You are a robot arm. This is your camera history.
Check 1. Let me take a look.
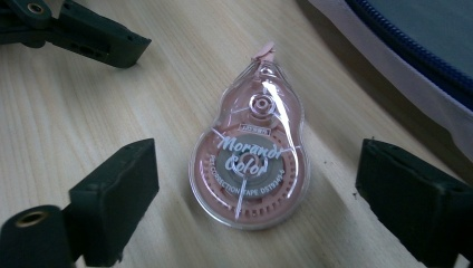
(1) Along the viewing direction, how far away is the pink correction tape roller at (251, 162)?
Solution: 10.7cm
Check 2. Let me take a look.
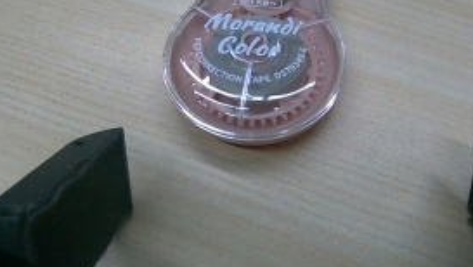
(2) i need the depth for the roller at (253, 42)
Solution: 10.3cm
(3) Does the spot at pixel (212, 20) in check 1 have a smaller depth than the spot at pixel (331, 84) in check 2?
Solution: No
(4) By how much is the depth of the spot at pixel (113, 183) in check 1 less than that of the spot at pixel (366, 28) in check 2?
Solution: 6.3cm
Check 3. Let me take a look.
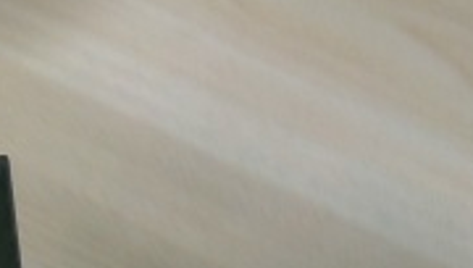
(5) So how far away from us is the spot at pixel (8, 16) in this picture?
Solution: 18.3cm
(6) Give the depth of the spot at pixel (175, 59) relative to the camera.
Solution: 17.8cm
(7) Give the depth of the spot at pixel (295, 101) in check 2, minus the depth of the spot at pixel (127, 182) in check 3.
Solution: -5.5cm
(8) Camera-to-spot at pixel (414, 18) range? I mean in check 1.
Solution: 15.1cm
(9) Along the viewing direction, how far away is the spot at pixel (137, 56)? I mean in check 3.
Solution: 17.8cm
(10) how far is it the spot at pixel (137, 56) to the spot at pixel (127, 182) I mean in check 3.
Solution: 4.3cm
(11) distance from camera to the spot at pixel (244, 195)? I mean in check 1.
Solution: 10.2cm
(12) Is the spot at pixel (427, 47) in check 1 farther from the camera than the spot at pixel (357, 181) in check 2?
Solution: Yes
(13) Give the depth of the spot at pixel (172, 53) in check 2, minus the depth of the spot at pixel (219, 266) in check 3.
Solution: -3.7cm
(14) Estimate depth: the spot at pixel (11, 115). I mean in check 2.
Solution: 11.8cm
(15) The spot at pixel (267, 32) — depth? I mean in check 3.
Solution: 18.5cm
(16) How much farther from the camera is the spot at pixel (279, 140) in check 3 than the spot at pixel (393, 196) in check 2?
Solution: 6.7cm
